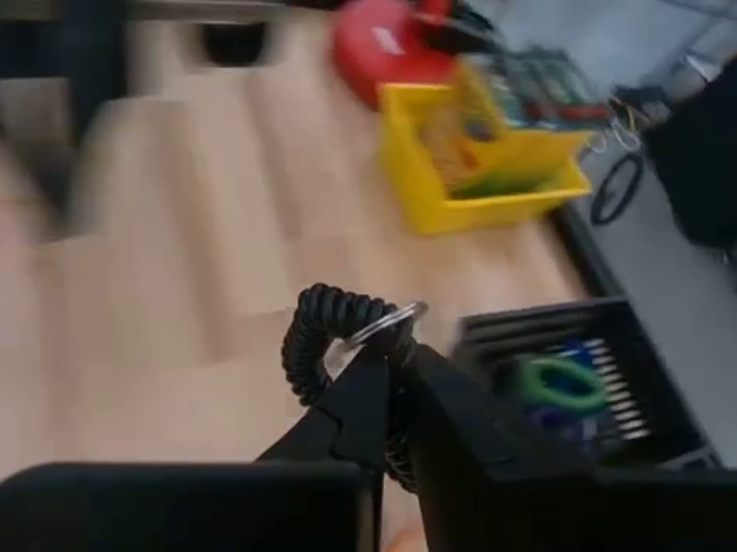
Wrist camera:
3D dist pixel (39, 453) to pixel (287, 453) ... 227 millimeters.
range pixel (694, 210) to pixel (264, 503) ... 2424 millimeters.
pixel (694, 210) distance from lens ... 2041 millimeters.
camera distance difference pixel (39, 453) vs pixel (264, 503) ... 192 millimeters.
